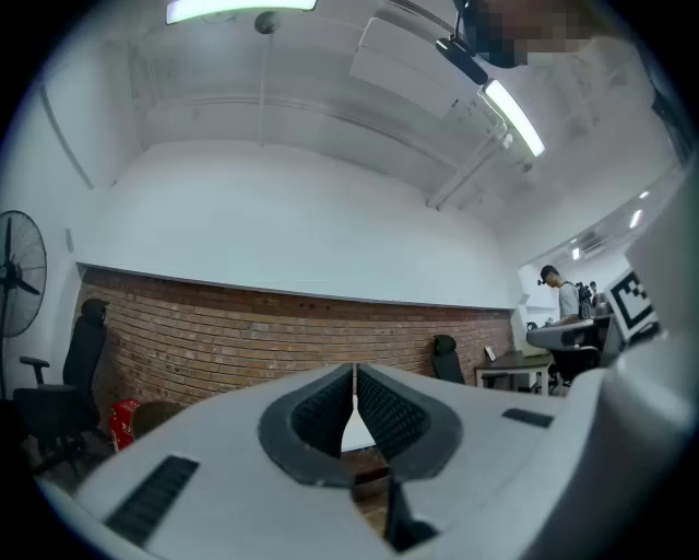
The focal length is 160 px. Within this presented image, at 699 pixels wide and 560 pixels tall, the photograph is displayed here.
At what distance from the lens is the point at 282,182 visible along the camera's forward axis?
4.240ft

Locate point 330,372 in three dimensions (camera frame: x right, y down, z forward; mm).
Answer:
(-13, 56, 91)

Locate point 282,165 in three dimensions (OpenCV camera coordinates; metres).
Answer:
(-0.693, -1.138, 1.372)

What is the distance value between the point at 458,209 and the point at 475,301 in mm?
1642

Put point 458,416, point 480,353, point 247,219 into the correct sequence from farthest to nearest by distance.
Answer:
point 480,353, point 247,219, point 458,416

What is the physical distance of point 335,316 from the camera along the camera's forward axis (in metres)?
1.18

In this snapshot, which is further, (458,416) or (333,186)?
(333,186)

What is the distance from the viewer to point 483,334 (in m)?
1.68

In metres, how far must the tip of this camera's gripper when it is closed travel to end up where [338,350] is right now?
1.07

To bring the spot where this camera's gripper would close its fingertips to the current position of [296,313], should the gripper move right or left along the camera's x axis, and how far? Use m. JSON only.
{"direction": "left", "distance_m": 0.390}

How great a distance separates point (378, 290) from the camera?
47.94 inches

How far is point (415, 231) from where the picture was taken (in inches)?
65.15

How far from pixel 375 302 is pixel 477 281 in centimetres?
153.8

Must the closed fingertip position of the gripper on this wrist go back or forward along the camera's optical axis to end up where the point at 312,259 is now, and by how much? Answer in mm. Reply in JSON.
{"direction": "forward", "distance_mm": 1014}

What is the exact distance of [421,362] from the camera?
4.110ft

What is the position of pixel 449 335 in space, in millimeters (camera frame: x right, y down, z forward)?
(981, 558, 1471)

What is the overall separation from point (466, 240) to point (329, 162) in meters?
2.11

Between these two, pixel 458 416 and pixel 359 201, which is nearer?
pixel 458 416

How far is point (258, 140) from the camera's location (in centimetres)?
137.2

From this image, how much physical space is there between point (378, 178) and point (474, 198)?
166.9 cm

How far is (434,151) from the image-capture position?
1.60m

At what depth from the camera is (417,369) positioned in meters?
1.22

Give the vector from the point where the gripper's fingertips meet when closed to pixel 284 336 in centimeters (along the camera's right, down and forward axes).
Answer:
(-45.1, 31.7, 89.3)

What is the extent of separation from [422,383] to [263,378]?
1123 mm

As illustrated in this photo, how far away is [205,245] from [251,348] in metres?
0.75

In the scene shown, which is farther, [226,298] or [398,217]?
[398,217]

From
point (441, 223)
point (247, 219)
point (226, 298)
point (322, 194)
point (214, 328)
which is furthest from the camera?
point (441, 223)
